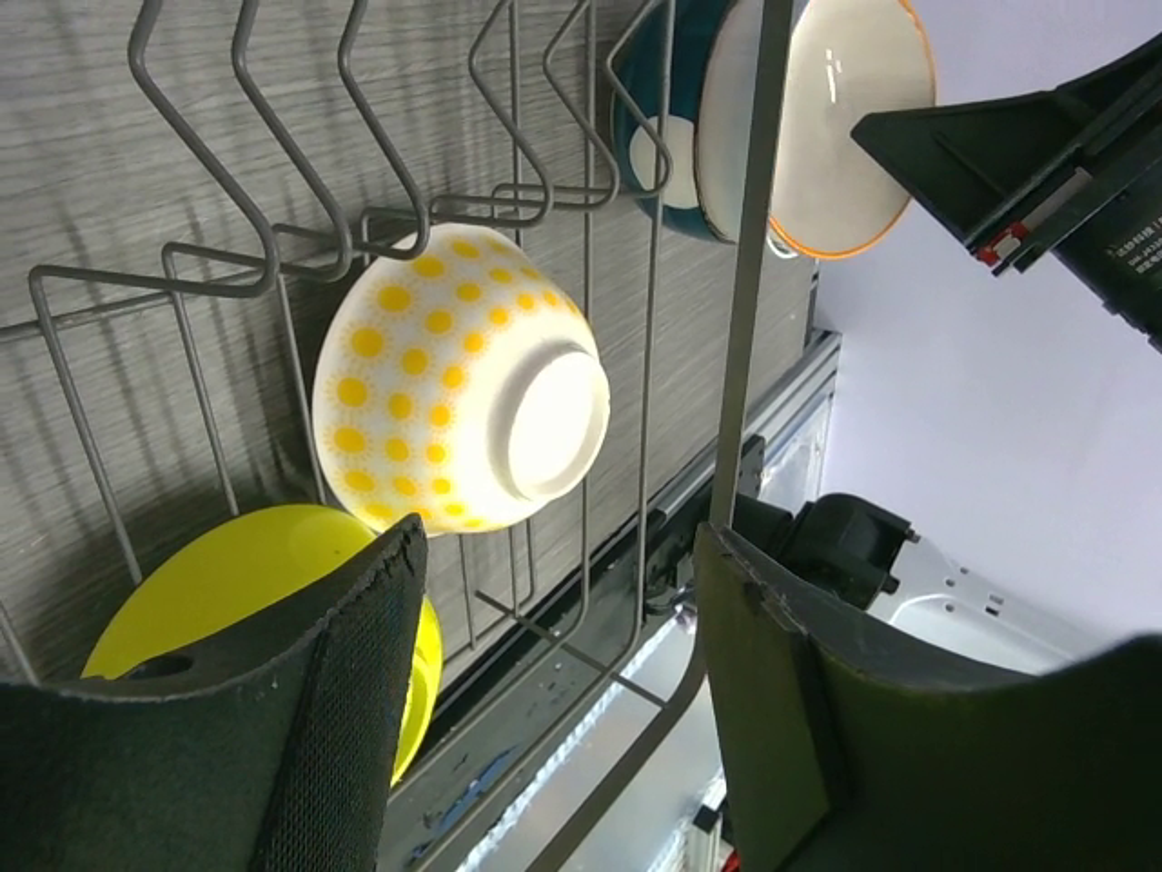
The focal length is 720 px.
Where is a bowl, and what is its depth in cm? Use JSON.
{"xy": [462, 404], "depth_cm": 21.9}
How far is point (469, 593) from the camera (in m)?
0.36
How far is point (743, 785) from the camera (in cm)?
10.7
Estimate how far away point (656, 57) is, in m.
0.30
